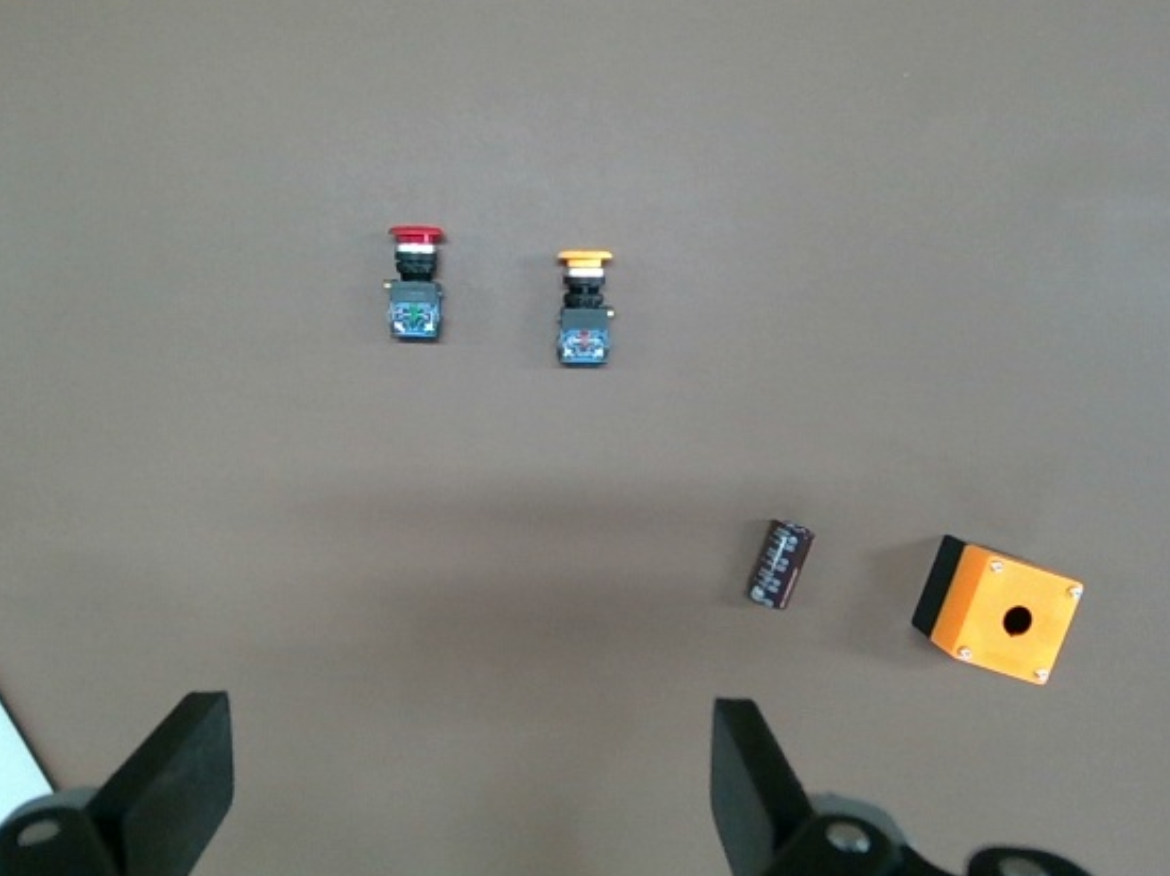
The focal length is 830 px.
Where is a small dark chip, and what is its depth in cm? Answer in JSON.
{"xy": [787, 548], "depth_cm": 60.2}
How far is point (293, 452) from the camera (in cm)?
61.9
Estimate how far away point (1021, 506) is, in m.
0.63
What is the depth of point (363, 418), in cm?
61.6
